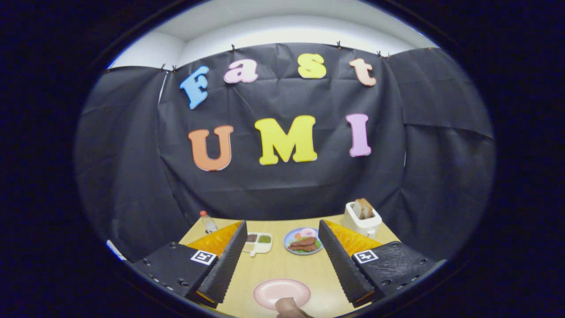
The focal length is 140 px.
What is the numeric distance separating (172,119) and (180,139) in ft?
0.628

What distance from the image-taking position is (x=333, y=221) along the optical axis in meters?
0.731

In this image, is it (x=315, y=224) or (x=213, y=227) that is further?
(x=315, y=224)

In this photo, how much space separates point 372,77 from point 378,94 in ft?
0.612

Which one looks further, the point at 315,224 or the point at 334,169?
the point at 334,169

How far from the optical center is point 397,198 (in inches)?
33.62

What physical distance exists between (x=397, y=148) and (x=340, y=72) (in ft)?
2.424

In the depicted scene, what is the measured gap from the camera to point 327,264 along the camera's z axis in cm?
42.2

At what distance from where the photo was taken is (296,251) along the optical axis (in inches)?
20.01

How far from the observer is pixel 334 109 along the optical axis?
80.2 centimetres

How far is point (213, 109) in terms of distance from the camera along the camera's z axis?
75.9cm

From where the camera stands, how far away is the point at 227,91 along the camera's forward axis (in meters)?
0.739

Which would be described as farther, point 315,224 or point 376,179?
point 376,179

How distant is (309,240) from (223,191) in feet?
2.063

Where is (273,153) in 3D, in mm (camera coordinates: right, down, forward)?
(-74, -54, 840)

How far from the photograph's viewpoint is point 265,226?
732 mm

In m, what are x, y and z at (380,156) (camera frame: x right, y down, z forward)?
(0.666, -0.043, 0.852)

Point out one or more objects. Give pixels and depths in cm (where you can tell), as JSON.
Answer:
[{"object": "small bottle", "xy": [208, 222], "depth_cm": 53.0}, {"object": "wooden table", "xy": [282, 265], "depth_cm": 44.4}, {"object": "white divided dish", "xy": [257, 242], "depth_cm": 58.2}, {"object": "white toaster", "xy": [362, 217], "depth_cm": 53.7}, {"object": "pink plate", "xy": [277, 290]}]
